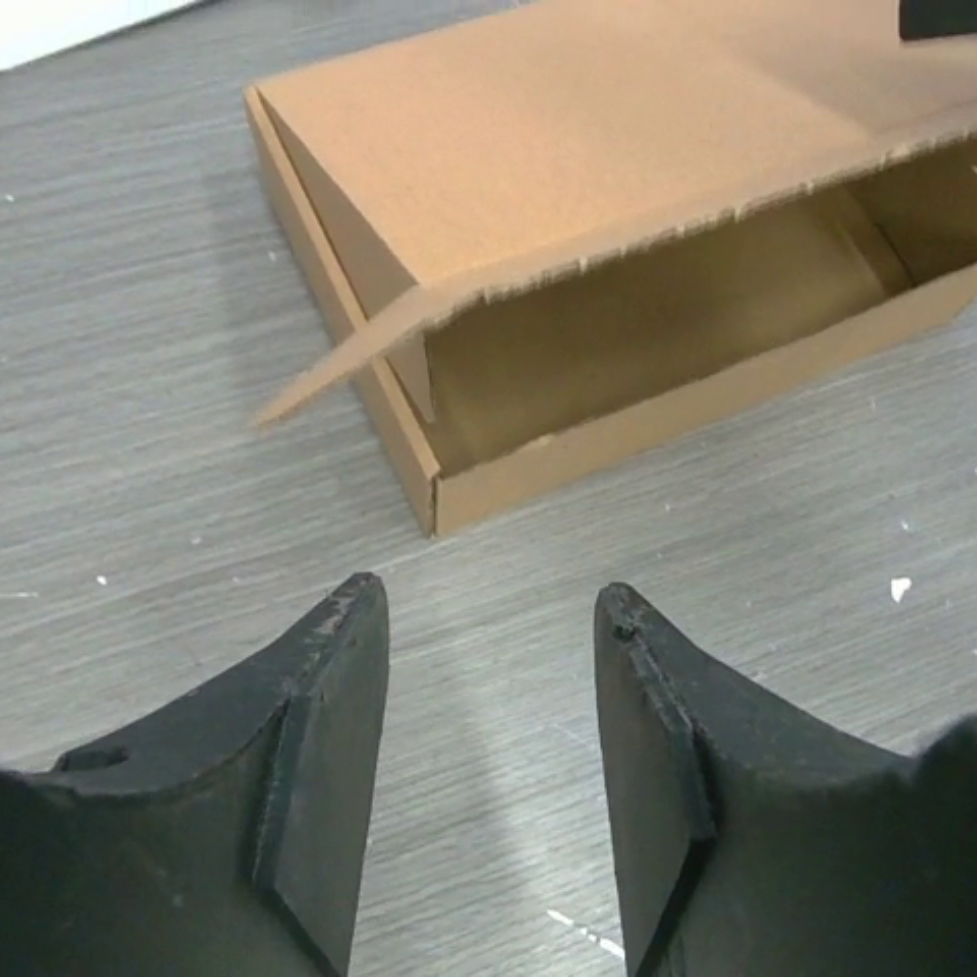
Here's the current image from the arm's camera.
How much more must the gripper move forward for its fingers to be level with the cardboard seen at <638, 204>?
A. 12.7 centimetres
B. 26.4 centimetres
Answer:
A. 12.7 centimetres
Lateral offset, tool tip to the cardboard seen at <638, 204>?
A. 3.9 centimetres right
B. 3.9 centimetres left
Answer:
A. 3.9 centimetres right
